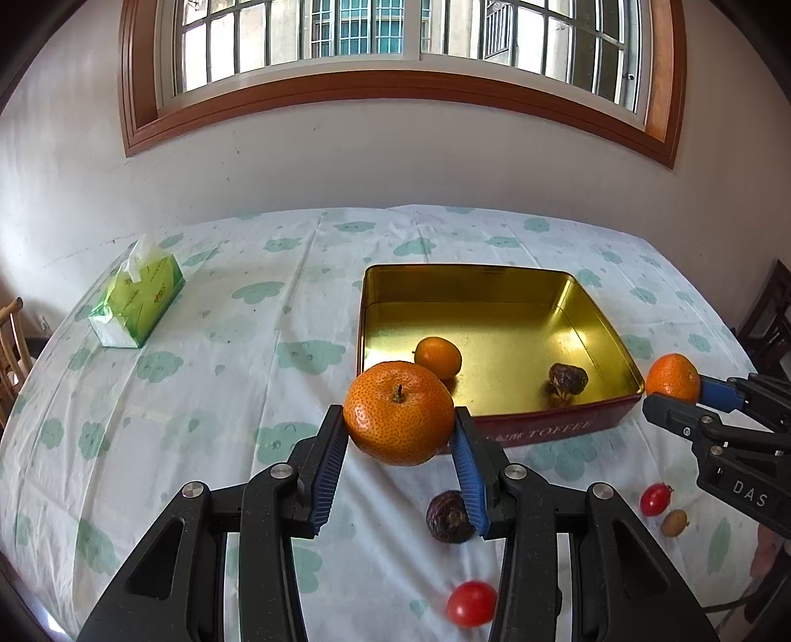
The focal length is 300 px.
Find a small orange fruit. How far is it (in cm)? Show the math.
Location: (438, 357)
Edge pixels: (418, 343), (459, 370)
Size in pixels = sqrt((459 - 418)^2 + (370 - 343)^2) = 49 px
Actual size: about 4.1 cm
Depth = focal length * actual size / size in pixels = 300 * 4.1 / 49 = 25.1 cm
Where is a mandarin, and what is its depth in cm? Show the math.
Location: (398, 413)
Edge pixels: (343, 413), (453, 413)
Size in pixels = 453 - 343 = 110 px
Actual size: about 4.0 cm
Depth = focal length * actual size / size in pixels = 300 * 4.0 / 110 = 10.9 cm
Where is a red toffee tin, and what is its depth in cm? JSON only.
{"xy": [544, 432], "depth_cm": 20.1}
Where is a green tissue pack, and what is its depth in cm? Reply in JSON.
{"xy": [136, 309], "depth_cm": 26.0}
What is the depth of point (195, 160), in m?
0.535
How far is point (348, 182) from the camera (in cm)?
61.6
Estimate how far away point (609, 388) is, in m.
0.244
